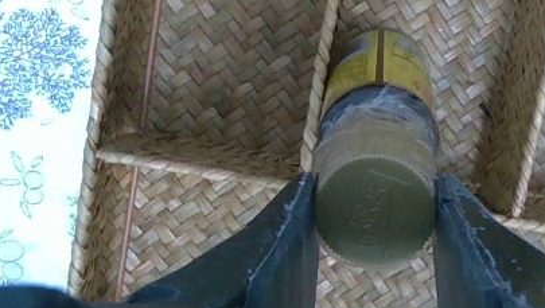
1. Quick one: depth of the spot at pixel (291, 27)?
27.7 cm
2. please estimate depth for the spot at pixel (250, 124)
28.5 cm
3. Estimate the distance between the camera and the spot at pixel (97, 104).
23.0 cm
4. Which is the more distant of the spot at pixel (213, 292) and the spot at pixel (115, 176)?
the spot at pixel (115, 176)
